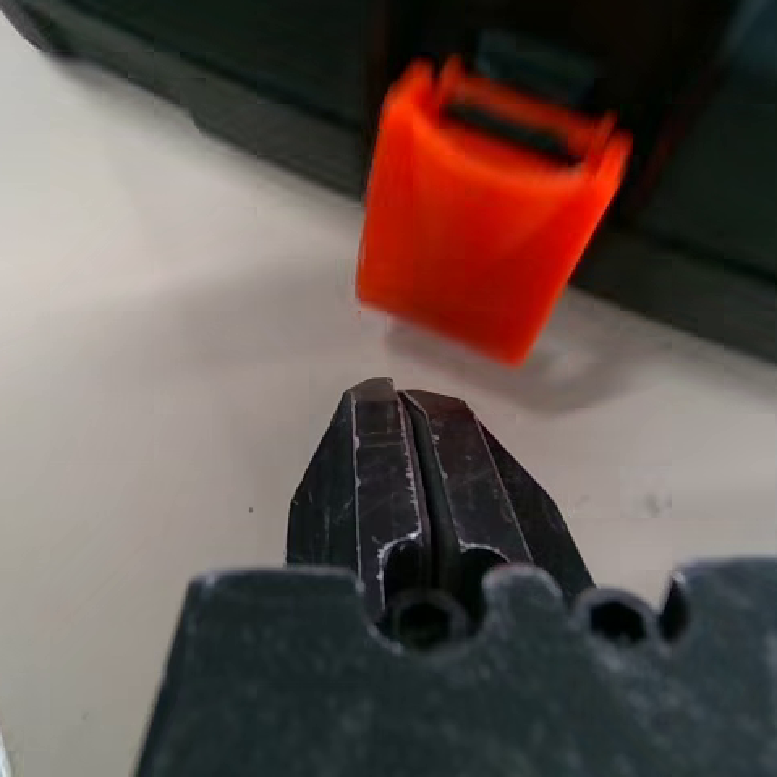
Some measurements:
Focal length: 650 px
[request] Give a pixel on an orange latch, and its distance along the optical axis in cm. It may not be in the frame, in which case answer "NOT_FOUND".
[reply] [486, 209], 7.3 centimetres
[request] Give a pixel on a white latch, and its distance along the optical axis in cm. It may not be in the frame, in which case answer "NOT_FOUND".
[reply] NOT_FOUND
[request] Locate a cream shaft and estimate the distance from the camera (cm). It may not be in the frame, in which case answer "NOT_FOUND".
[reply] NOT_FOUND
